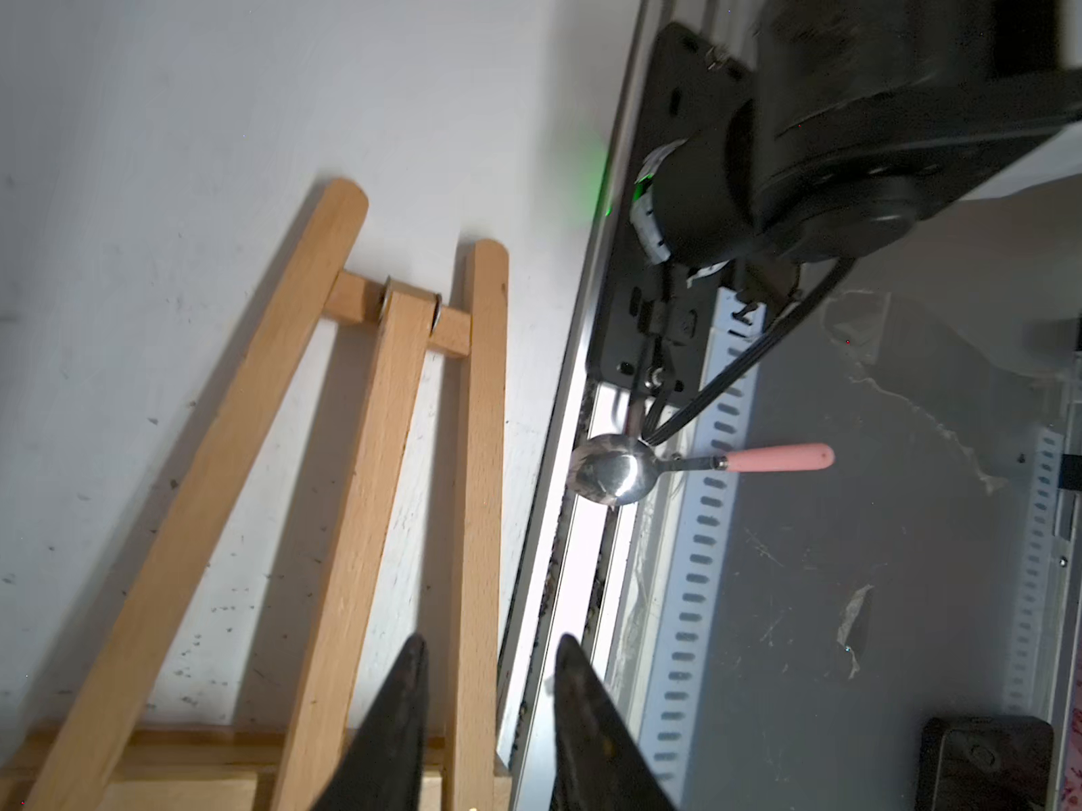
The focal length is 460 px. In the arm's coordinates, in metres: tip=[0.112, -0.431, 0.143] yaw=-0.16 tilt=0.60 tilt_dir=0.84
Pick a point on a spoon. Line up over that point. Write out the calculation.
Spoon: at (613, 470)
Going straight down, the gripper lands at: (394, 515)
Error right in the picture: about 0.117 m
Error up in the picture: about 0.016 m
Picture right, in the arm's axes = (cos(yaw), sin(yaw)) = (cos(-0.16), sin(-0.16)) = (0.987, -0.159)
Picture up, in the arm's axes = (-sin(yaw), cos(yaw)) = (0.159, 0.987)
Move = error right * picture right + error up * picture up = 0.117 * (0.987, -0.159) + 0.016 * (0.159, 0.987) = (0.118, -0.003) m
Goal = tip + move = (0.112, -0.431) + (0.118, -0.003) = (0.230, -0.434) m
Length of the move = sqrt(0.118^2 + (-0.003)^2) = 0.118 m
Lined up to begin with (within 0.02 m)? 0.118 >= 0.02, so no
